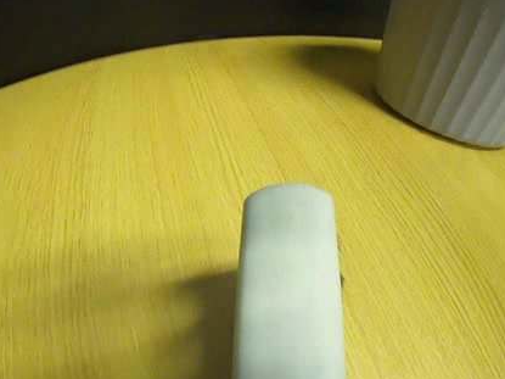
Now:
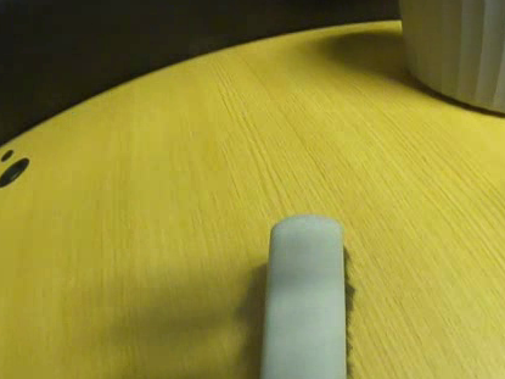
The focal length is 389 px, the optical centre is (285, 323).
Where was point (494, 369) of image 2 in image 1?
[429, 363]
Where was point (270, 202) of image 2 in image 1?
[230, 191]
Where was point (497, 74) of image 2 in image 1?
[459, 103]
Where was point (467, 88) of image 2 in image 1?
[428, 112]
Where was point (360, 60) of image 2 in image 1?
[329, 71]
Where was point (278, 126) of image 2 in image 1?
[243, 121]
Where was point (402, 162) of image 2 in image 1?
[357, 172]
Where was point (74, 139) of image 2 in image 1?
[35, 106]
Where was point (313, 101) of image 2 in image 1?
[280, 104]
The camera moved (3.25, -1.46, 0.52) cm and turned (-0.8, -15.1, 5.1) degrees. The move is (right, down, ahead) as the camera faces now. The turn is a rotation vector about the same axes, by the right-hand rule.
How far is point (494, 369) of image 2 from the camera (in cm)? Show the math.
Same point in image 1: (429, 363)
Lens distortion: too large to triangulate
Depth by eye ≈ 19.8 cm
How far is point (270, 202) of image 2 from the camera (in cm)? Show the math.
Same point in image 1: (230, 191)
Lens distortion: too large to triangulate
Depth by eye ≈ 27.3 cm
